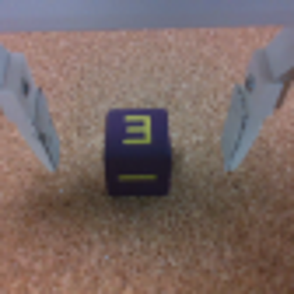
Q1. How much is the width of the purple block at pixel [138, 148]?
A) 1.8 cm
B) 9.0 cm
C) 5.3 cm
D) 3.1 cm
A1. D)

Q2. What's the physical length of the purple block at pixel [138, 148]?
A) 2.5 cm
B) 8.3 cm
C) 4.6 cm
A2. C)

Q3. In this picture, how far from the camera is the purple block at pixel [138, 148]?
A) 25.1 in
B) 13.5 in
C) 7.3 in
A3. C)

